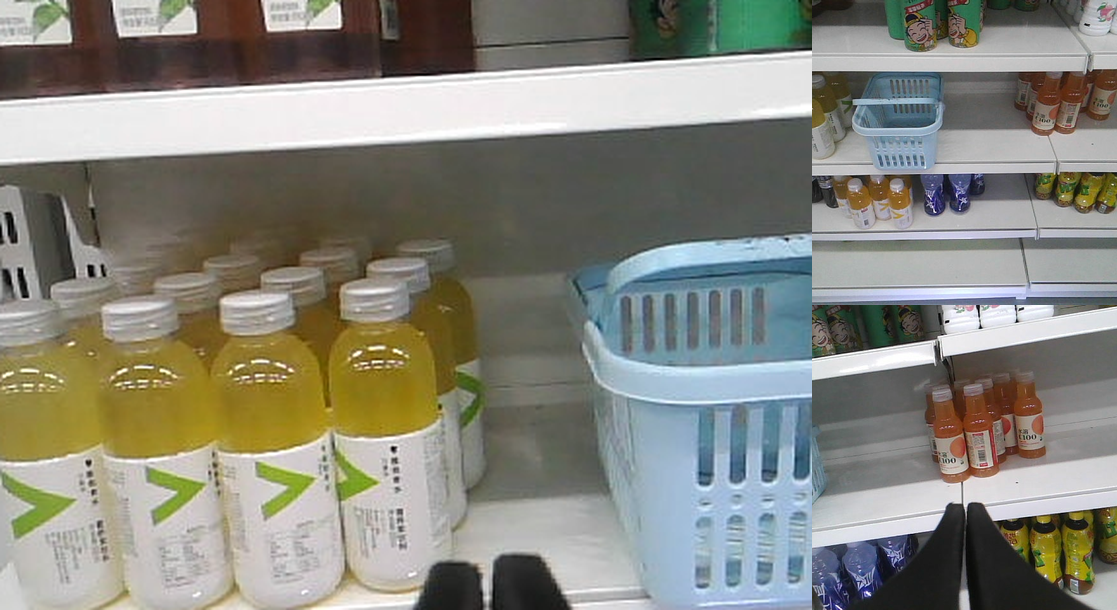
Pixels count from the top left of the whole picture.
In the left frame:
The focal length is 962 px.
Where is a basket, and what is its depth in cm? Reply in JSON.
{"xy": [787, 486], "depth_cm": 50.1}
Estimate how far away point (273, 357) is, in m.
0.533
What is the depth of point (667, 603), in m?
0.537
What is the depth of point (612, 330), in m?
0.557
